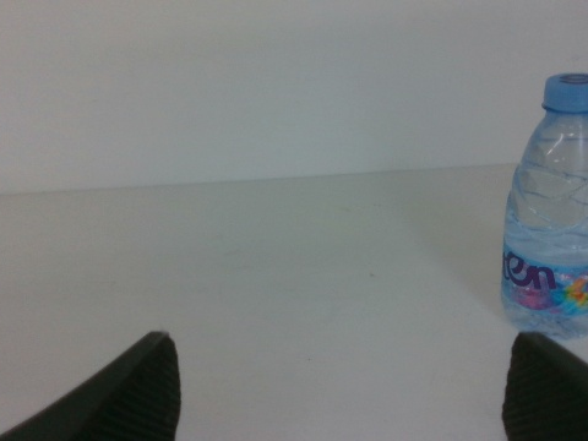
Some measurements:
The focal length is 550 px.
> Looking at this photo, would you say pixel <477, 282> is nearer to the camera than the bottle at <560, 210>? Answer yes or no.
No
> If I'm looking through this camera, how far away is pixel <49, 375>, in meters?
About 0.378 m
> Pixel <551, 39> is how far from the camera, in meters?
About 0.555 m
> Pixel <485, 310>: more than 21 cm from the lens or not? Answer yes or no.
Yes
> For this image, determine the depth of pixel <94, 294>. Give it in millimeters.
About 468 mm
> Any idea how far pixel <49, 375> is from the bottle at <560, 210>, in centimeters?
About 34.1 cm
